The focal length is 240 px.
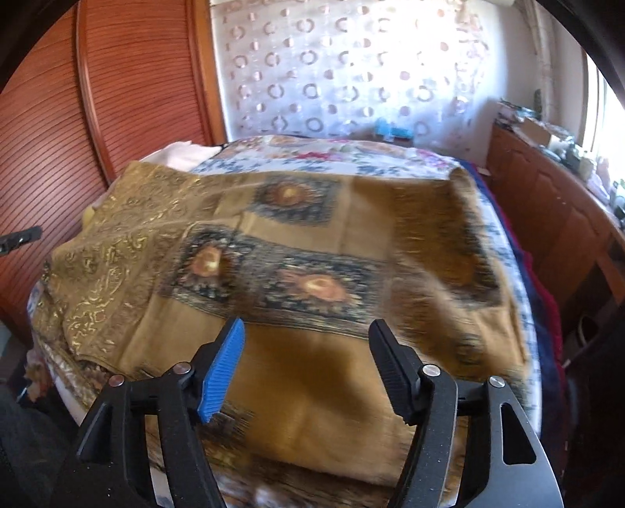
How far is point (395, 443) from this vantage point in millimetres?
88

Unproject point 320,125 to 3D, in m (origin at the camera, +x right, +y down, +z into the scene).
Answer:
(0.126, -1.154, 1.859)

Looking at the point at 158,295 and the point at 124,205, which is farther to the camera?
the point at 124,205

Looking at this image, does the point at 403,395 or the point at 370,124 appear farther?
the point at 370,124

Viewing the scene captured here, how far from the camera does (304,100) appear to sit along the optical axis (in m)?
1.73

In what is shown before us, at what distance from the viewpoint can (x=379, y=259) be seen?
19.7 cm

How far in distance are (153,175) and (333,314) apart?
1.300 feet

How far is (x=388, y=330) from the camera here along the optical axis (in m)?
0.10

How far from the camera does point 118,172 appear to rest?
71.7cm

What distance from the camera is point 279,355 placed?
5.24 inches

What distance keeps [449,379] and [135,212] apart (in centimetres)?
39.3

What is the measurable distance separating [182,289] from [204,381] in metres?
0.14

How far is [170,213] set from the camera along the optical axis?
0.933ft

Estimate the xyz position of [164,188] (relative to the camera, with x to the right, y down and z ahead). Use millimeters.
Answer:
(-236, -117, 338)

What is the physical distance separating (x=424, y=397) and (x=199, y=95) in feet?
4.92

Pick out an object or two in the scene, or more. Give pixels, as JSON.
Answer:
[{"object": "wooden cabinet", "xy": [554, 219]}]

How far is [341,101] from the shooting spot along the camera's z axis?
5.449 feet

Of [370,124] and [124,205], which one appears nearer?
[124,205]
